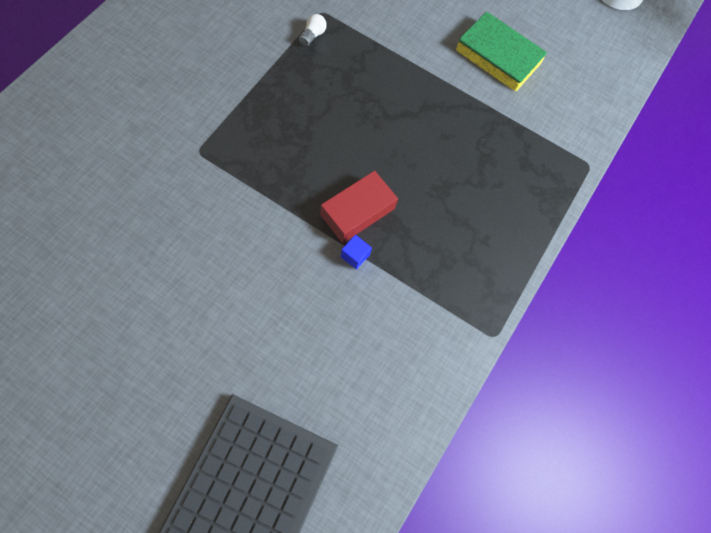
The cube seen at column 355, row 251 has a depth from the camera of 0.68m.
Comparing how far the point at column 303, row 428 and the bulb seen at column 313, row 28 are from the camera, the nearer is the point at column 303, row 428.
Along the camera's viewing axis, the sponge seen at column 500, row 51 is 0.80m out.
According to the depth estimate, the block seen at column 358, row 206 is 0.69m from the camera.
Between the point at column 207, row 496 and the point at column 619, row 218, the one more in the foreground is the point at column 207, row 496.
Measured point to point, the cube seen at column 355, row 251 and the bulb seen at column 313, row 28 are 0.34m apart.
